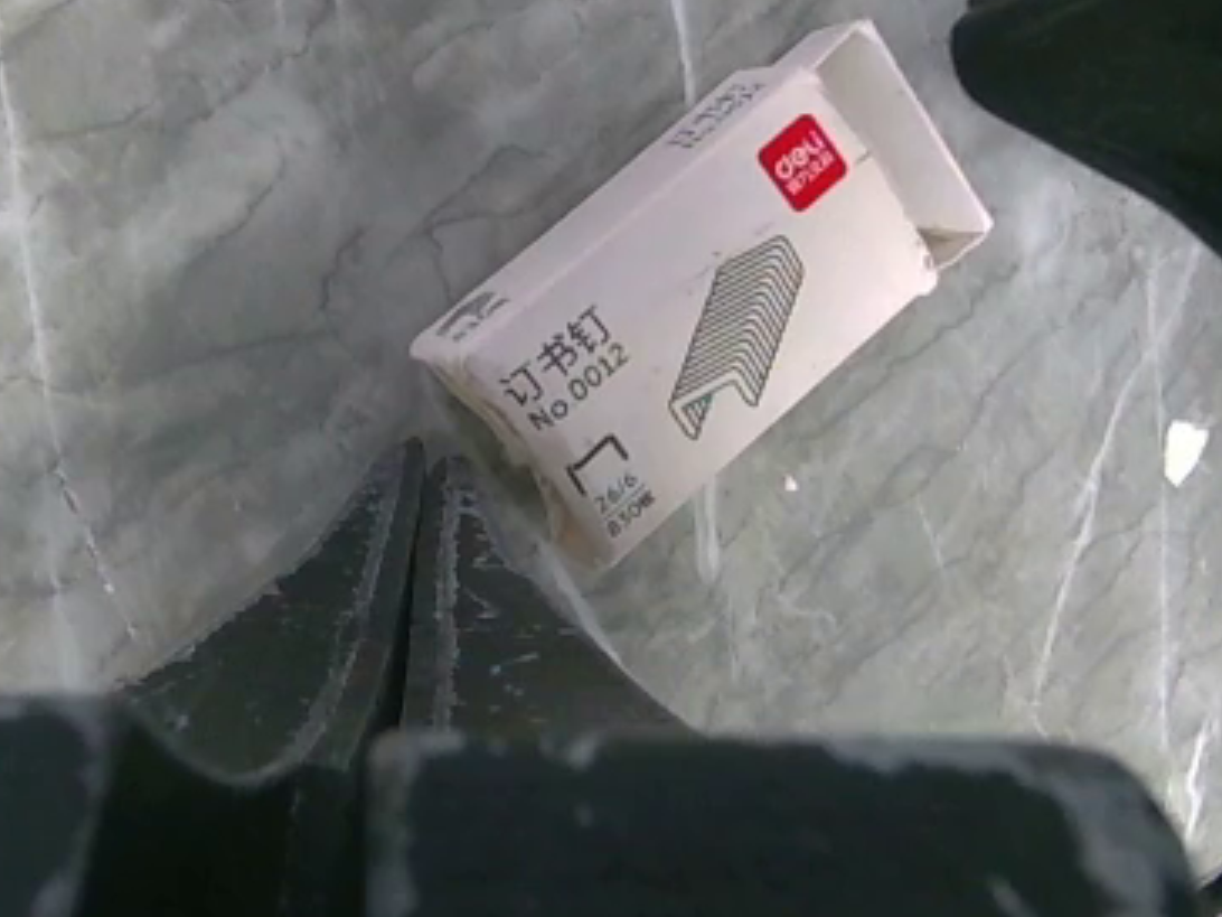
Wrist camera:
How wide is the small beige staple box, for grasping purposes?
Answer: ~0.032 m.
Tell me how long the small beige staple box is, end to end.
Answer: ~0.061 m.
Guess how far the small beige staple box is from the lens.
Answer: ~0.141 m.
